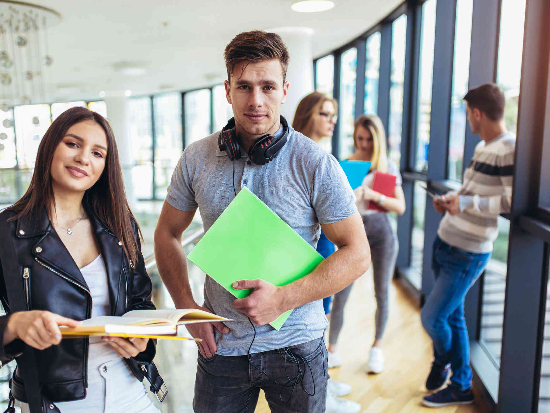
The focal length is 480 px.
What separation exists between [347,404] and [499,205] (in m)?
1.32

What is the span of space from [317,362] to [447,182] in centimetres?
275

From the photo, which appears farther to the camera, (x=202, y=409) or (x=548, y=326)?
(x=548, y=326)

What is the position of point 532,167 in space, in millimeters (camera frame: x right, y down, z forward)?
(1131, -173, 2101)

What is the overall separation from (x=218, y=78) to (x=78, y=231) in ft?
29.4

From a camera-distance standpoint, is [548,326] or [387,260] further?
[387,260]

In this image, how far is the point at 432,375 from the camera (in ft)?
9.15

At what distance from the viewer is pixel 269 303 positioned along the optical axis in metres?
1.19

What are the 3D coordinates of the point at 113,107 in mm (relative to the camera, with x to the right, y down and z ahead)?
(-4103, -2512, 12190)

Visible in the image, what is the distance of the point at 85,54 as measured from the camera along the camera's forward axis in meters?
7.52

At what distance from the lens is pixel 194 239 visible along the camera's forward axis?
2521mm

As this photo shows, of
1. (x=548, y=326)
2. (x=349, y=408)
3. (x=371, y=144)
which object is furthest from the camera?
(x=371, y=144)

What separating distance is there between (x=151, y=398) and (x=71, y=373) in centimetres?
89

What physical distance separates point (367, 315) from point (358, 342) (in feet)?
1.76

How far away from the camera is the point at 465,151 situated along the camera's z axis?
3202mm

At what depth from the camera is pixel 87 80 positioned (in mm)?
10486

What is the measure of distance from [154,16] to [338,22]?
2080mm

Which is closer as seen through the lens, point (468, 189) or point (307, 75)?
point (468, 189)

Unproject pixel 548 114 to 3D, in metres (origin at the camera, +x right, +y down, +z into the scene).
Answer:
(1.14, -0.38, 2.00)

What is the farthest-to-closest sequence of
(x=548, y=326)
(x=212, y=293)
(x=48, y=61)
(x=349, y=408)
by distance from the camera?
(x=48, y=61) > (x=349, y=408) > (x=548, y=326) > (x=212, y=293)

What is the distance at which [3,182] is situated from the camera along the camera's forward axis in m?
7.65

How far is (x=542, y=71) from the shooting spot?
200cm

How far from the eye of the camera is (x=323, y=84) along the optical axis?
27.0ft
